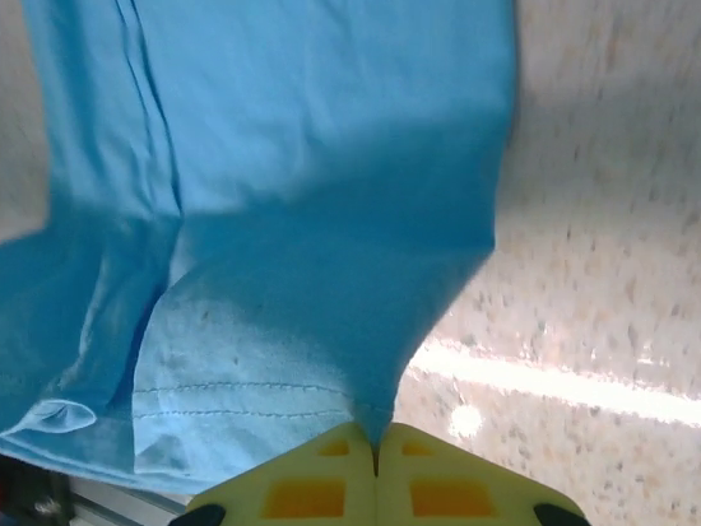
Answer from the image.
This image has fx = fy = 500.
Does the gap between the lens and the spot at 530,335 exceed 90 mm? Answer in JSON.
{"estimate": true}
depth from camera for the spot at 340,345
Measure in mm. Answer in JSON.
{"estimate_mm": 123}
The spot at 162,431 is how far from the camera? Measure in mm. Answer in JSON.
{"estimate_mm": 140}
what is distance of the spot at 468,45 to the camera
Measure in mm. Answer in JSON.
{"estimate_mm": 159}
